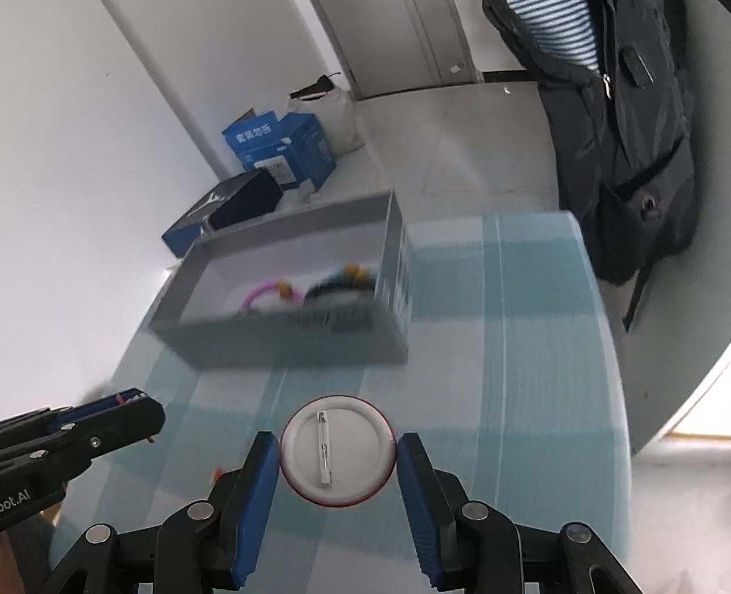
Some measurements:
Of the point at (322, 156) and the point at (521, 521), the lower depth value goes to the point at (521, 521).
The segment joining the point at (322, 156) and the point at (582, 494) has a length of 146 cm.
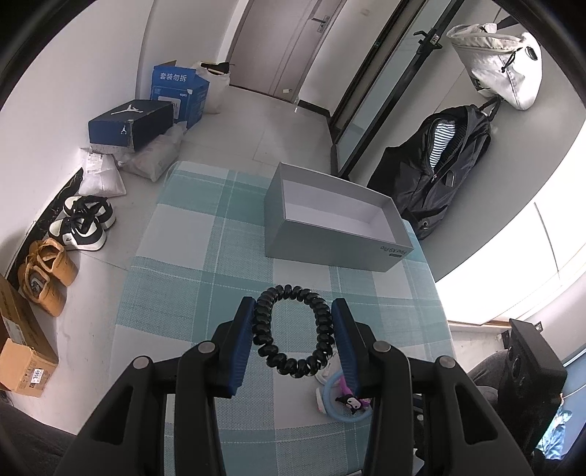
Of the point at (237, 338) and the point at (378, 181), the lower depth value goes to the point at (237, 338).
The segment joining the point at (378, 181) and the point at (237, 338) has a length of 64 cm.
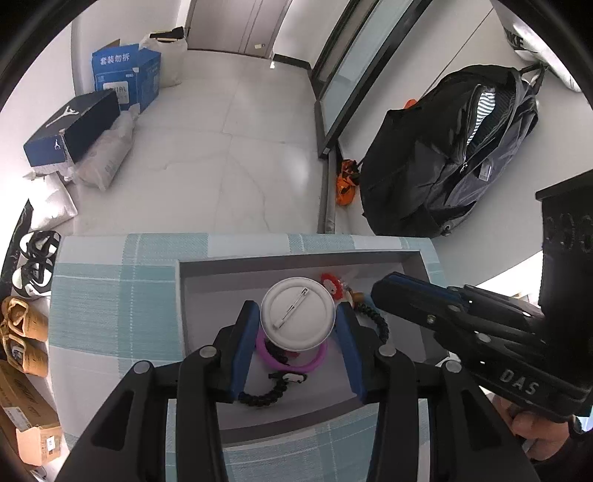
Of the point at (367, 253) and the point at (267, 210), the lower depth value goes to the point at (367, 253).
The segment joining the point at (121, 230) and the point at (407, 342) has a length of 74 cm.
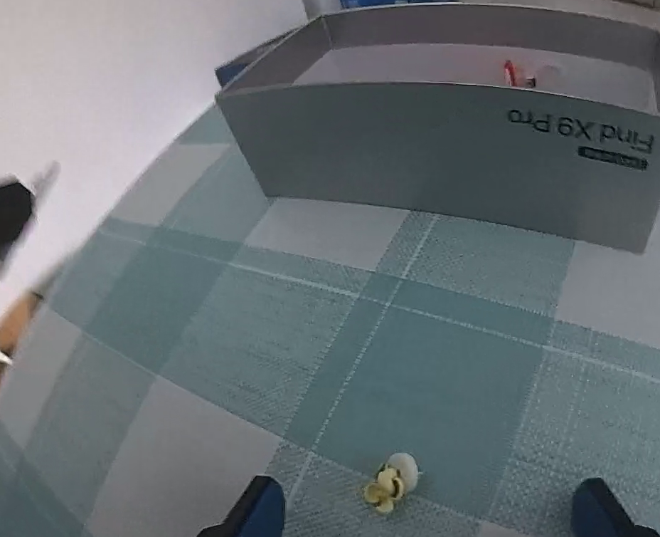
Of the point at (238, 156) and the point at (406, 491), the lower depth value goes to the point at (406, 491).
The segment joining the point at (385, 320) and the point at (613, 266) has a length of 9 cm.
